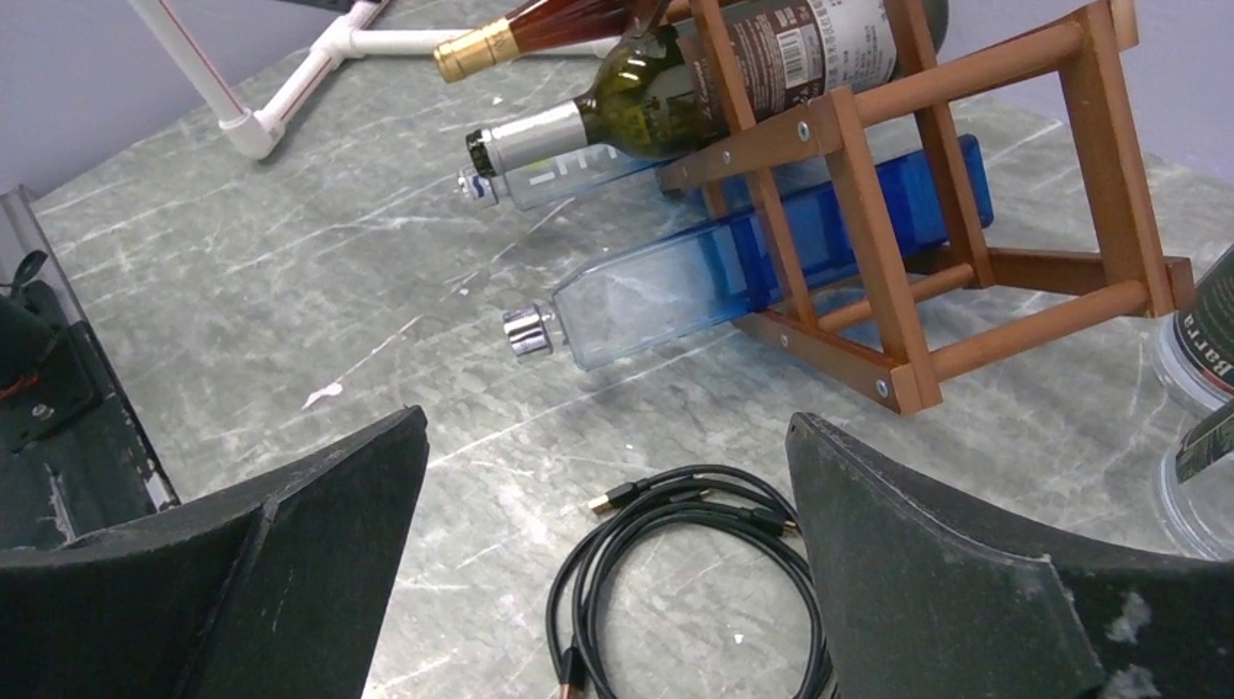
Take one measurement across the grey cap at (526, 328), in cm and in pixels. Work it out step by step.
Actual size ≈ 2.9 cm
Endpoints: (521, 309), (533, 355)
Size in pixels = √((533 - 521)² + (355 - 309)²) = 48 px
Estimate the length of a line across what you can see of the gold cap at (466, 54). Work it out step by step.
Actual size ≈ 5.9 cm
Endpoints: (438, 65), (512, 37)
Size in pixels = √((512 - 438)² + (65 - 37)²) = 79 px
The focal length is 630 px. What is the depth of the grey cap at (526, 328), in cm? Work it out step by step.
Distance from the camera = focal length × actual size / size in pixels = 630 × 2.9 / 48 = 38.1 cm
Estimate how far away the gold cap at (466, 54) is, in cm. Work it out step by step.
Distance from the camera = focal length × actual size / size in pixels = 630 × 5.9 / 79 = 47.1 cm
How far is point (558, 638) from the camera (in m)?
0.361
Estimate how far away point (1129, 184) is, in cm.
24.1
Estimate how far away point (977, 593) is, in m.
0.067
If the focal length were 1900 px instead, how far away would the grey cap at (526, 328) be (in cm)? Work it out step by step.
Distance from the camera = focal length × actual size / size in pixels = 1900 × 2.9 / 48 = 114.8 cm
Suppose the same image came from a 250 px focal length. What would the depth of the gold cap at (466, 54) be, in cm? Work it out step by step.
Distance from the camera = focal length × actual size / size in pixels = 250 × 5.9 / 79 = 18.7 cm
